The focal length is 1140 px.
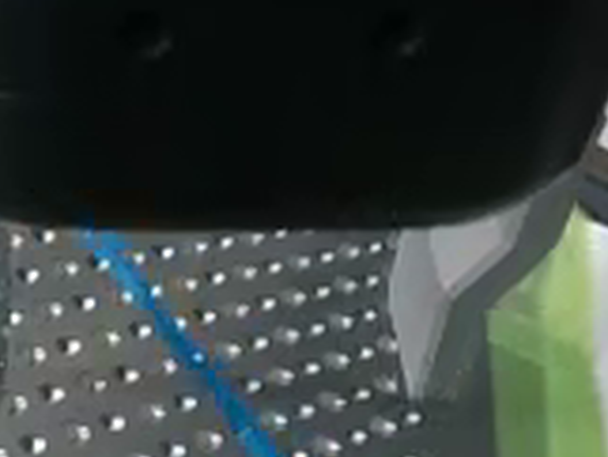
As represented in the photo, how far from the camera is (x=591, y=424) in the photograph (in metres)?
0.448

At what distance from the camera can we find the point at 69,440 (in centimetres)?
31.8

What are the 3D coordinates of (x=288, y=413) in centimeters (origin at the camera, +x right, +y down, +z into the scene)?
(-0.4, 5.9, 36.8)

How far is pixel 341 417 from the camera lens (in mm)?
379

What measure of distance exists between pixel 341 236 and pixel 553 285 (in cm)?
10.5

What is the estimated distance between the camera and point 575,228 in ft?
1.748

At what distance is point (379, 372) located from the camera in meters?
0.405

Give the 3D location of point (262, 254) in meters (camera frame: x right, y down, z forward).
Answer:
(-0.015, 0.009, 0.415)

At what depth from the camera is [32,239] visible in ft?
1.174

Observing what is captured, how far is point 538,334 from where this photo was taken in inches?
18.54

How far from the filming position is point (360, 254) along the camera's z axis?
445mm

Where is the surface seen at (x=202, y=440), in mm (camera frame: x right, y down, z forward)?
(-30, 64, 345)

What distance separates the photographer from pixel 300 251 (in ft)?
1.403
